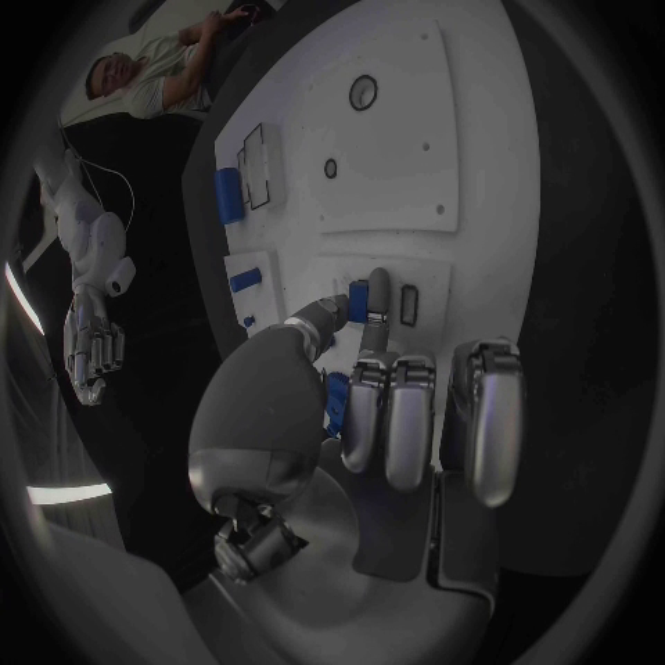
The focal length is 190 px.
Question: What's the 3D distance point (191, 306) to point (463, 262), in centimetres?
Answer: 132.8 cm

Question: What's the 3D distance point (405, 269) to point (168, 387), in centimetres?
Answer: 151.7 cm

Question: What's the 3D distance point (491, 220) to point (363, 234), in centimetres?
Answer: 8.9 cm

Question: Tell me the distance from the viewpoint to point (491, 220). [centimetres]
Answer: 7.9 cm

Question: Order point (405, 269) and point (191, 306) by distance to the camera: which is closest?
Answer: point (405, 269)

Question: Check whether the distance from the camera to point (463, 262) exceeds 20 cm. Write 1 for yes and 0 for no.
Answer: 0

